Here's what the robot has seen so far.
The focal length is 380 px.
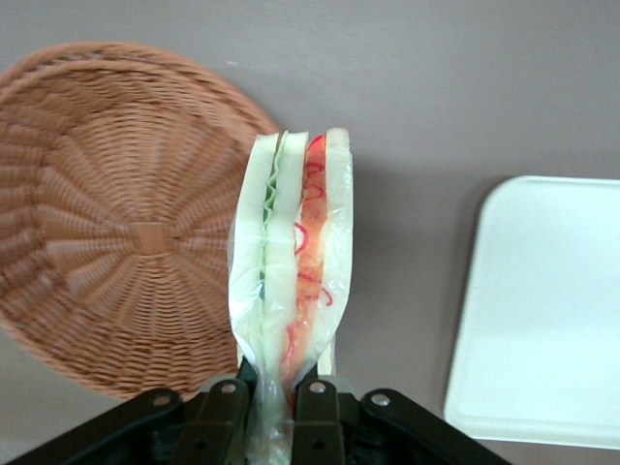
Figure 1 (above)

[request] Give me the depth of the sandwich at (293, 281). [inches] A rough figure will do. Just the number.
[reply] 5
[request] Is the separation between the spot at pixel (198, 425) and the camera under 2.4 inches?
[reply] no
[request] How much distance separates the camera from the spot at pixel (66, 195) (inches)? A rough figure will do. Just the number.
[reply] 13
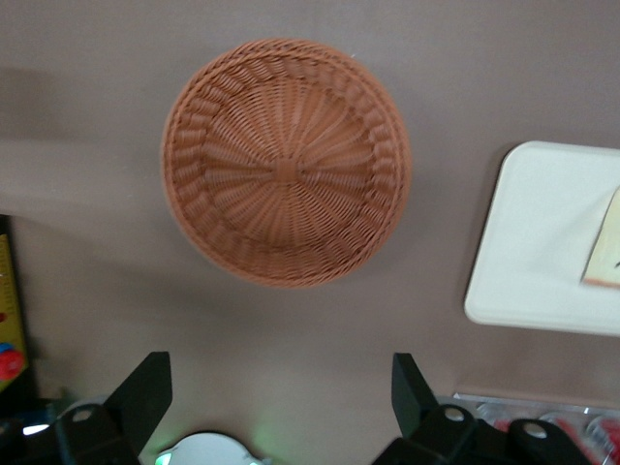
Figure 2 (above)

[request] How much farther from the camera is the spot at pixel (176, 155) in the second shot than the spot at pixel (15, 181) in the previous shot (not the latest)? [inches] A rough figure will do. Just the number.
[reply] 5
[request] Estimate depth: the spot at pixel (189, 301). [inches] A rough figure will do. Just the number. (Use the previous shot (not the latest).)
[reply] 14
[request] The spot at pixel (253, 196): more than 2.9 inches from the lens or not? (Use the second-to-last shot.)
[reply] yes
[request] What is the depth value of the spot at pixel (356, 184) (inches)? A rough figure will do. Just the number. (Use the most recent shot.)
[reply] 19
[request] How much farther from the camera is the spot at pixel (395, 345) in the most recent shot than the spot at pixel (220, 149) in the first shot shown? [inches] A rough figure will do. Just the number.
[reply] 11
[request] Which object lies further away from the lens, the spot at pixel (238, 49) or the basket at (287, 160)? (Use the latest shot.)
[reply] basket at (287, 160)
